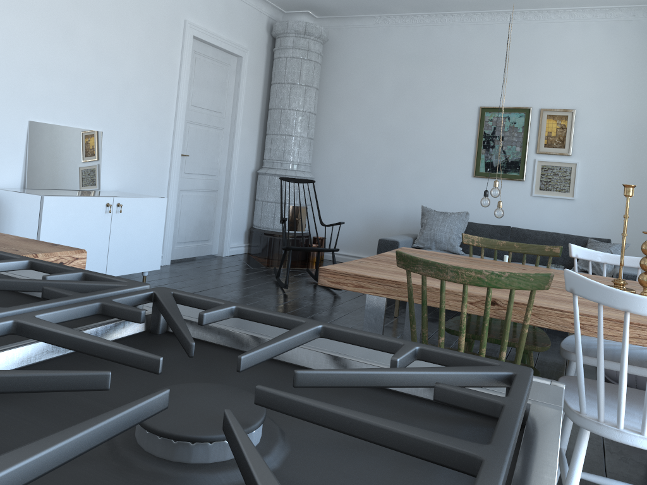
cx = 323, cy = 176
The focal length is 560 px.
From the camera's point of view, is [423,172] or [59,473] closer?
[59,473]

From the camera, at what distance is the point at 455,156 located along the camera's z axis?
649 centimetres

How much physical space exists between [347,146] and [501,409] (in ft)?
22.2

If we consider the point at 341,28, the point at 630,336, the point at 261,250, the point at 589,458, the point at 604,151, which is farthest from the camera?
the point at 341,28

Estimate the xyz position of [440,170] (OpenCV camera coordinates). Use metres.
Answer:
(1.38, -0.07, 6.55)

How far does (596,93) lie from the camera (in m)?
5.89

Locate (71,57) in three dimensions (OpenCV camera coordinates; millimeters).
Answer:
(-1999, -943, 4407)

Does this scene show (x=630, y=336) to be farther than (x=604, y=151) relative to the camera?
No

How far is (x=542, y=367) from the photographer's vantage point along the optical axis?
3435mm

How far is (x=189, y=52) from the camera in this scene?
5639 millimetres

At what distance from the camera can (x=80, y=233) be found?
13.0 ft

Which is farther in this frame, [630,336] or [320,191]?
[320,191]

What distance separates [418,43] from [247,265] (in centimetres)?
332

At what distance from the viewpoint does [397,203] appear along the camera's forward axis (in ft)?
22.2

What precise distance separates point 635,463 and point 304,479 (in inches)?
101

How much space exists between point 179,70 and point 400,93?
2687mm

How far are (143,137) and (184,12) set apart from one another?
1355 mm

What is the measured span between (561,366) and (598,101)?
11.2 feet

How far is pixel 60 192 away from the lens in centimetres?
657

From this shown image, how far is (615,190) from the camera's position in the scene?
578cm

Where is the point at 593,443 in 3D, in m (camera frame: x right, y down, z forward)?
(1.17, 1.16, 2.42)

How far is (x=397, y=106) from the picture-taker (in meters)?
6.82

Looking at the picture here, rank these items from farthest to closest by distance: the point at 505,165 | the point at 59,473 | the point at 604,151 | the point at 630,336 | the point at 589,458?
the point at 505,165, the point at 604,151, the point at 589,458, the point at 630,336, the point at 59,473
